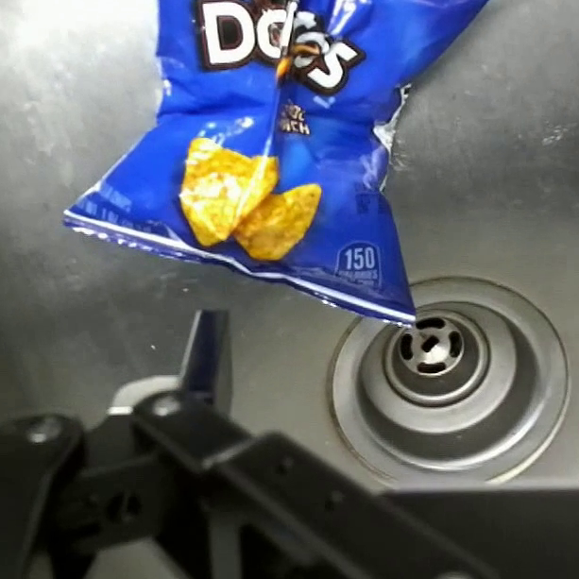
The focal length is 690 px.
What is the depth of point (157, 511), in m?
0.11
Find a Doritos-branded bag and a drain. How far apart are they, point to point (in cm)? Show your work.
Doritos-branded bag: at (298, 46), depth ≈ 24.8 cm
Drain: at (450, 386), depth ≈ 36.2 cm
Offset across the image ≈ 16.6 cm
Depth offset = 36.2 − 24.8 = 11.4 cm
Distance = √(offset across the image² + depth offset²) = √(16.6² + 11.4²) = 20.1 cm
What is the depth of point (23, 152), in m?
0.30
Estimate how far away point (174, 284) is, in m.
0.32
